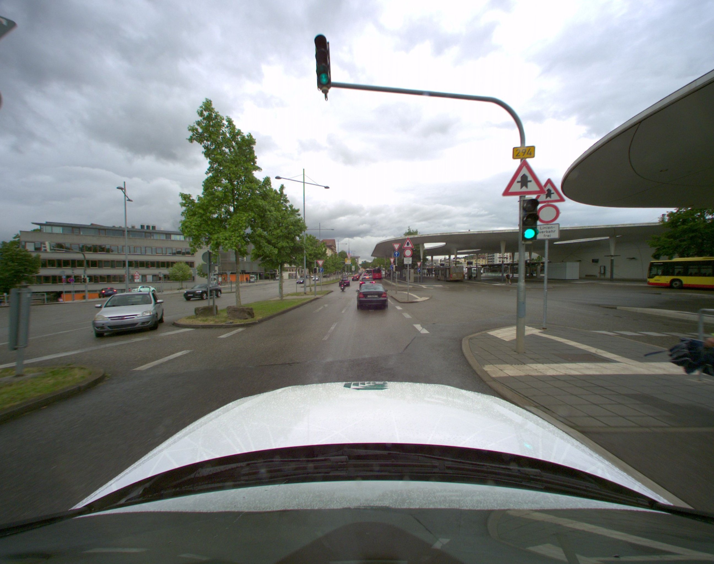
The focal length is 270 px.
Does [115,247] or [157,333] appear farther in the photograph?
[115,247]

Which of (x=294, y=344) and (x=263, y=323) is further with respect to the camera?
(x=263, y=323)

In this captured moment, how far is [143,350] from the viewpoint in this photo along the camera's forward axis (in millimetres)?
6420

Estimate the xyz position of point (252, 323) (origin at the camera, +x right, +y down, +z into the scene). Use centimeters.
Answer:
(-411, 161, 1004)

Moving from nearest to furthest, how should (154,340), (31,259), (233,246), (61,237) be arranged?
(154,340), (233,246), (31,259), (61,237)

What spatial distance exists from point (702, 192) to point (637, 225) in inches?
802

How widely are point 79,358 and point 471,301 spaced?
17.3 metres

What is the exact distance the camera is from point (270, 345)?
22.2 ft

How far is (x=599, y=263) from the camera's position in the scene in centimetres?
5254

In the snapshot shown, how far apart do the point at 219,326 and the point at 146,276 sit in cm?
6960

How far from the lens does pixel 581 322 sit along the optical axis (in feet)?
31.3

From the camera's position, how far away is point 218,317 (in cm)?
1106

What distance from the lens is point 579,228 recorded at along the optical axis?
35.0m

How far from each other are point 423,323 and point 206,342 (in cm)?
674

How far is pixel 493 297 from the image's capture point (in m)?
20.5

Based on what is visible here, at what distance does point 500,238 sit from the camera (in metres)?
42.2

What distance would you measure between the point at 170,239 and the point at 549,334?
8023 cm

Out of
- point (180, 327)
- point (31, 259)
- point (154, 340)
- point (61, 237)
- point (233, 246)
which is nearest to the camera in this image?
point (154, 340)

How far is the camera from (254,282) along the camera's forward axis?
7241cm

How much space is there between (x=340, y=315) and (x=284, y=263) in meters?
10.1

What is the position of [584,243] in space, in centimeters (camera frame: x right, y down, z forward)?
(4319, -703, 5179)

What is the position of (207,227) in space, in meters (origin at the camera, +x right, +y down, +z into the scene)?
(-6.48, -2.18, 11.17)

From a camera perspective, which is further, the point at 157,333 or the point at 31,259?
the point at 31,259
